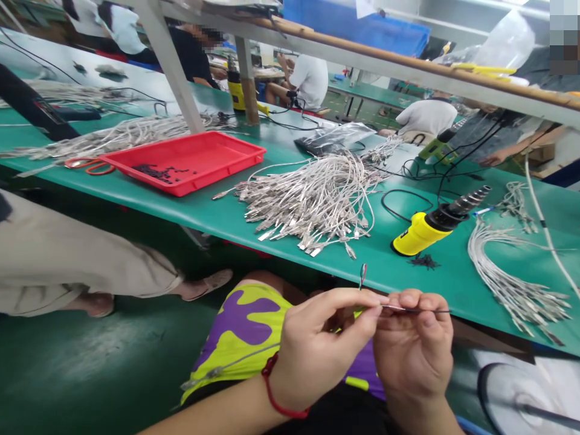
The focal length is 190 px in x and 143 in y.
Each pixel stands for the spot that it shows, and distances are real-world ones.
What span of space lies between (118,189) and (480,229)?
3.746 ft

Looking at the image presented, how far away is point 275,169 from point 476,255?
77.7 centimetres

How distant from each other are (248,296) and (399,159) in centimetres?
102.5

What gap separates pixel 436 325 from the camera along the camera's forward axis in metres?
0.145

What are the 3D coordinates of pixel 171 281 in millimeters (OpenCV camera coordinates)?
(-453, 337, 888)

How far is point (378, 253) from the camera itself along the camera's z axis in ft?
1.566

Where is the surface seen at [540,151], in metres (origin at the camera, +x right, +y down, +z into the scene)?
(4.123, -1.479, 2.291)

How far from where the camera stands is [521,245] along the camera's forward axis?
0.506 m

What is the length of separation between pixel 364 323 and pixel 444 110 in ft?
6.765

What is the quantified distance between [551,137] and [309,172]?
4394 millimetres

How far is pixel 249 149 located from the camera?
0.742 metres

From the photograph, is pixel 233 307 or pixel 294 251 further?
pixel 233 307

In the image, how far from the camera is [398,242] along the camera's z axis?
0.446 m

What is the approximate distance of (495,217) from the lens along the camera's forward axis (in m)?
0.604

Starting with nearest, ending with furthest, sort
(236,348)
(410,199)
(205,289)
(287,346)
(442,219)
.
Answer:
1. (287,346)
2. (442,219)
3. (236,348)
4. (410,199)
5. (205,289)

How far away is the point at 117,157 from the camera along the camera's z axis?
2.050ft

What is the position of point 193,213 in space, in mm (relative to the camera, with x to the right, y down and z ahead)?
(-241, -14, 568)

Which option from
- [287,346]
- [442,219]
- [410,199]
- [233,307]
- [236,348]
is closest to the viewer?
[287,346]

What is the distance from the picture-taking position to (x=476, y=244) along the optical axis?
1.623 feet

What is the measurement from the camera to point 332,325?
195 mm

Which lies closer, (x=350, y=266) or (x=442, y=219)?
(x=442, y=219)

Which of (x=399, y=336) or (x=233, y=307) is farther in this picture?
(x=233, y=307)

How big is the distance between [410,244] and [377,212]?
7.97 inches
